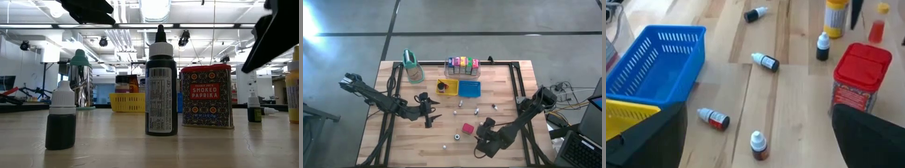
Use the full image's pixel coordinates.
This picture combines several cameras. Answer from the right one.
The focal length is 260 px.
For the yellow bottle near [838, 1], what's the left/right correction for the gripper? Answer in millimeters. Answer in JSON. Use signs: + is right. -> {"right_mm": 141}
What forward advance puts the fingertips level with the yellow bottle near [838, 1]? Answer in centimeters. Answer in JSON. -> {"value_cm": 30.2}
